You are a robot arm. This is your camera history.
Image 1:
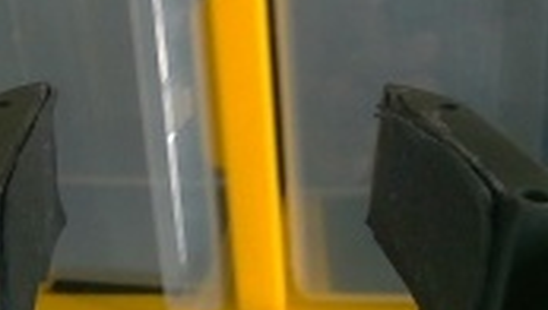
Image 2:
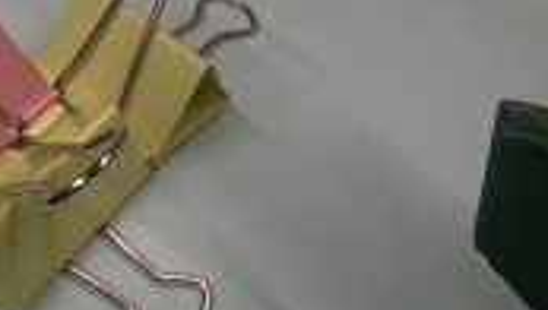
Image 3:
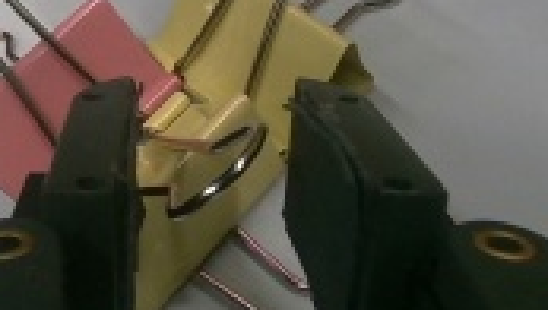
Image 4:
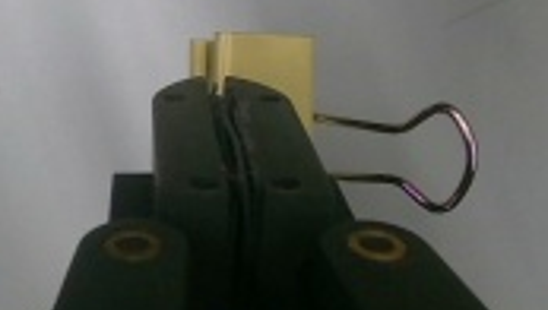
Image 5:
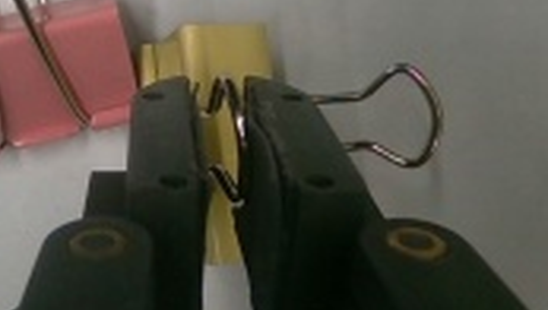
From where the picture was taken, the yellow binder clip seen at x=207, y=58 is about 11.8 cm away.
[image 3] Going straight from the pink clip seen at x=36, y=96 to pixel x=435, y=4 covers 8.8 cm.
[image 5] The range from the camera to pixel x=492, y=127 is 15.4 cm.
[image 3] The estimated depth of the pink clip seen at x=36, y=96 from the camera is 12.9 cm.
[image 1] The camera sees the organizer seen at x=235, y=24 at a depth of 14.9 cm.
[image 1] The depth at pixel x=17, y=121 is 9.1 cm.
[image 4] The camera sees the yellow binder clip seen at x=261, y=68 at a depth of 14.0 cm.
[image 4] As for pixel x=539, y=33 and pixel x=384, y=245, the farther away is pixel x=539, y=33.
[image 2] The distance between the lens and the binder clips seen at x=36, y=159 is 14.1 cm.
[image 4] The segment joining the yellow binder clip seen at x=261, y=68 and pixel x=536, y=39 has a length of 11.3 cm.
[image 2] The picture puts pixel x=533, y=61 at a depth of 17.9 cm.
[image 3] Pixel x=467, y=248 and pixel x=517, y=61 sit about 8.3 cm from each other.
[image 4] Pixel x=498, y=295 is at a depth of 21.8 cm.
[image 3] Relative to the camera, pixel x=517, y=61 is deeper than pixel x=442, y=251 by 7.1 cm.
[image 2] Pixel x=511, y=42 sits 18.2 cm from the camera.
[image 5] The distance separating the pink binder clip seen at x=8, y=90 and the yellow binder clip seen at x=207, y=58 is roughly 3.9 cm.
